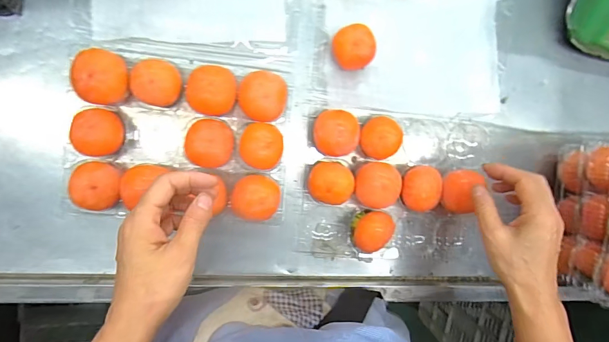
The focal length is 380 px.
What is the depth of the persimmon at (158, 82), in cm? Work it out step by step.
Opposite edges: (129, 82), (182, 82)
True size ≈ 5.4 cm
Size in the image = 182 - 129 = 53 px
Distance from the camera = focal length * true size / size in the image = 380 * 5.4 / 53 = 38.7 cm
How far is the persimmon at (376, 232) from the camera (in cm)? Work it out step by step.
Opposite edges: (351, 232), (394, 232)
True size ≈ 4.8 cm
Size in the image = 394 - 351 = 43 px
Distance from the camera = focal length * true size / size in the image = 380 * 4.8 / 43 = 42.4 cm
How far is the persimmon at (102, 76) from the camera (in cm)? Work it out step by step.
Opposite edges: (69, 76), (128, 76)
True size ≈ 5.7 cm
Size in the image = 128 - 69 = 59 px
Distance from the camera = focal length * true size / size in the image = 380 * 5.7 / 59 = 36.7 cm
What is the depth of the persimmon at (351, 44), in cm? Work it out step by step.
Opposite edges: (354, 23), (354, 70)
True size ≈ 5.1 cm
Size in the image = 70 - 23 = 47 px
Distance from the camera = focal length * true size / size in the image = 380 * 5.1 / 47 = 41.2 cm
